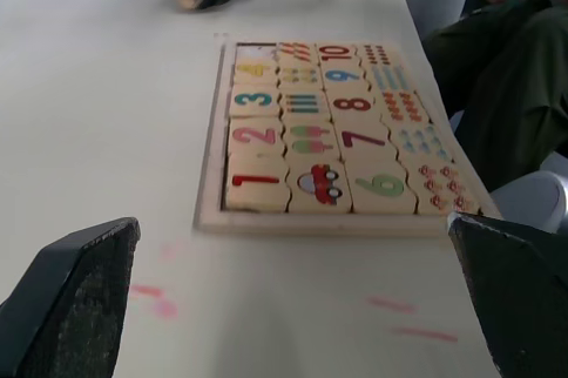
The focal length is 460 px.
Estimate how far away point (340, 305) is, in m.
0.165
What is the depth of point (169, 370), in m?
0.143
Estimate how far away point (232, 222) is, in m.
0.194
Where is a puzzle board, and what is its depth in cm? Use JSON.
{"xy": [328, 144], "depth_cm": 23.5}
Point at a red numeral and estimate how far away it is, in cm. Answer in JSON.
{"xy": [349, 136], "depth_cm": 24.1}
